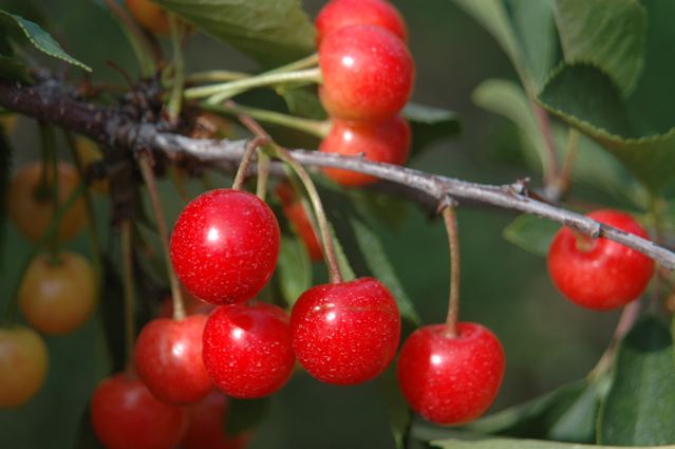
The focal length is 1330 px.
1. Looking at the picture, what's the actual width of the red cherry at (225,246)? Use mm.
19 mm
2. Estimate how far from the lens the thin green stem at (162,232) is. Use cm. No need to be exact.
Its depth is about 27 cm.
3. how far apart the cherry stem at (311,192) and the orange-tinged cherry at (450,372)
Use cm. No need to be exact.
About 4 cm, straight-line.
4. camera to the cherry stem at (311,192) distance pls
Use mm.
241 mm.
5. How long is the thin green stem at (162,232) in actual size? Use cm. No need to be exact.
3 cm, roughly.
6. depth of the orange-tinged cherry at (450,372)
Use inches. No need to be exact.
Roughly 10 in from the viewpoint.
